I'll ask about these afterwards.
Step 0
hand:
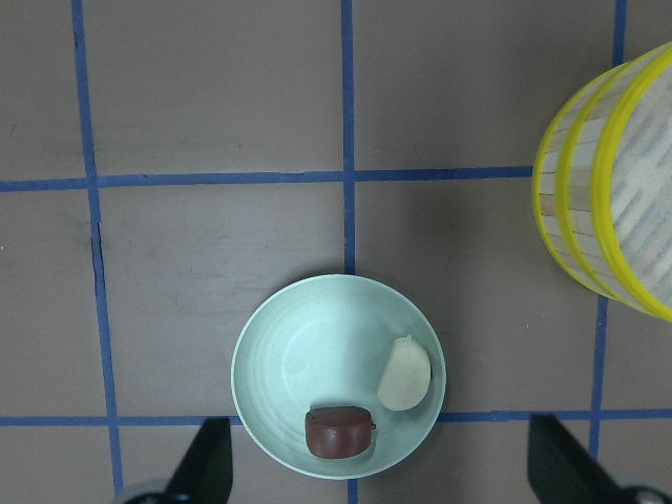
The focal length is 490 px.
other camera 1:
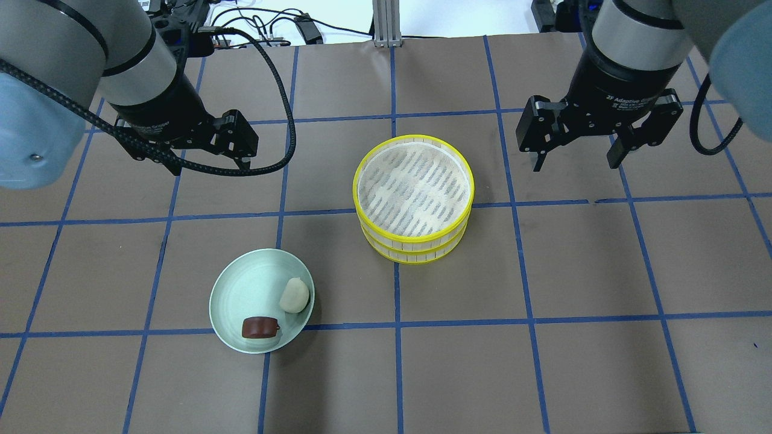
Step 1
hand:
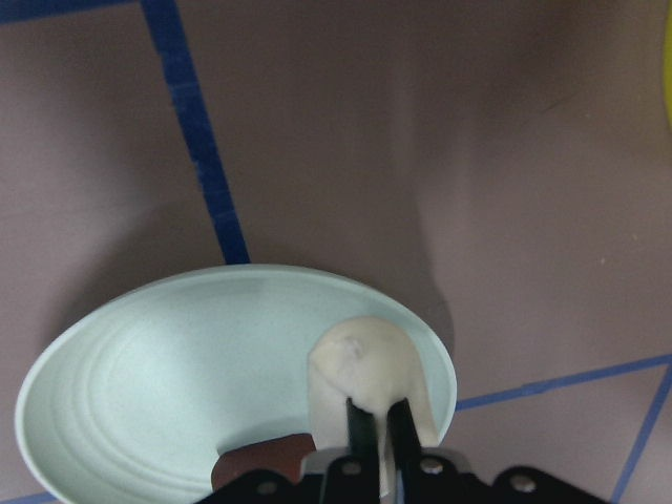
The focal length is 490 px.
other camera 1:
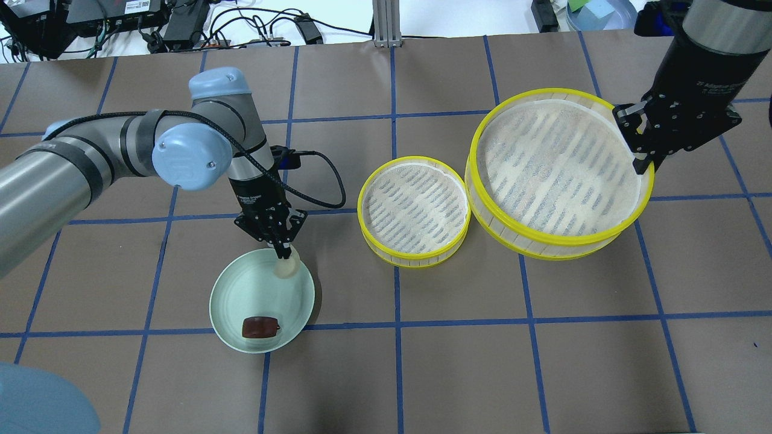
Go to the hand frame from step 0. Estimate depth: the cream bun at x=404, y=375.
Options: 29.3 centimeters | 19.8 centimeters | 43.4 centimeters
43.4 centimeters
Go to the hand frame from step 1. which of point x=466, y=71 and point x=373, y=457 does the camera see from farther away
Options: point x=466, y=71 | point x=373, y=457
point x=466, y=71
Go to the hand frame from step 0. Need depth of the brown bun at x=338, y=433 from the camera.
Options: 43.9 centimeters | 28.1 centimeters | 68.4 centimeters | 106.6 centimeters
43.9 centimeters
